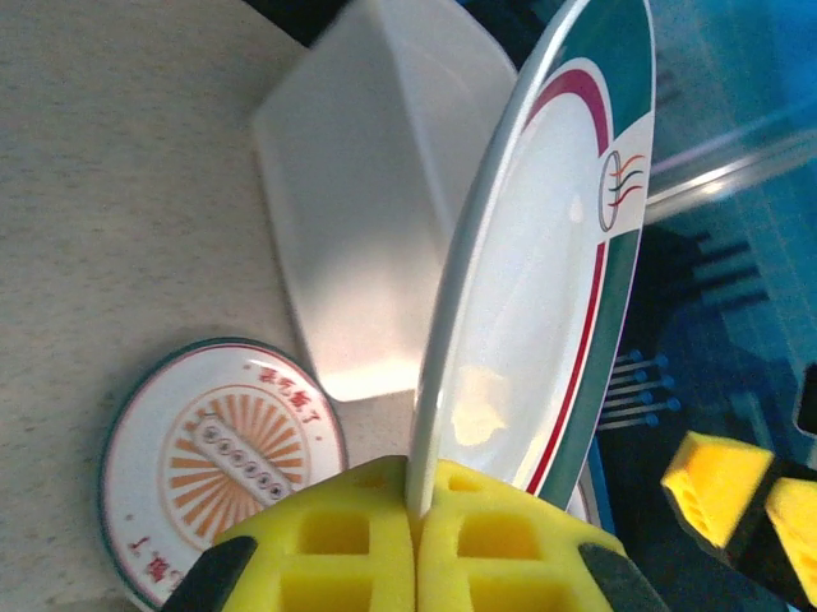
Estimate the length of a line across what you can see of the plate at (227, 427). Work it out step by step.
Actual span ~ 16.3 cm
Opposite edges: (104, 526), (307, 374)
Span in the image = sqrt((307 - 104)**2 + (526 - 374)**2) = 254 px
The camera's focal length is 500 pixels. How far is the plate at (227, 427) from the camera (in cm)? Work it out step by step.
Distance = focal length * actual span / span in the image = 500 * 16.3 / 254 = 32.1 cm
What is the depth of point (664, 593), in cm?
74.3
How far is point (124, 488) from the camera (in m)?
0.279
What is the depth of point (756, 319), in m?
0.750
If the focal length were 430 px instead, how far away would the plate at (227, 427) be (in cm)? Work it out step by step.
Distance = focal length * actual span / span in the image = 430 * 16.3 / 254 = 27.6 cm
